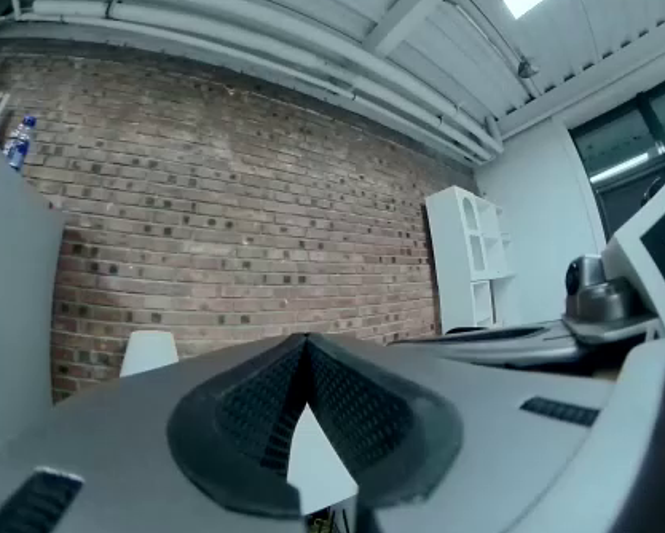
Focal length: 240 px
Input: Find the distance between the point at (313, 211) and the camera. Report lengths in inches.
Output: Close to 49.4 inches.
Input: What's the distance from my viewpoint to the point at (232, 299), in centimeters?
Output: About 98.6 centimeters from the camera.
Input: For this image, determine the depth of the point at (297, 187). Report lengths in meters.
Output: About 1.213 meters.
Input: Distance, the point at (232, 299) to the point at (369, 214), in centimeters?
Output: ~94.8 centimeters
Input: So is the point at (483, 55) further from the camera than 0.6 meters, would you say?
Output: yep
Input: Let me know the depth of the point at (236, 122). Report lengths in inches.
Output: The camera is 41.1 inches from the point at (236, 122).
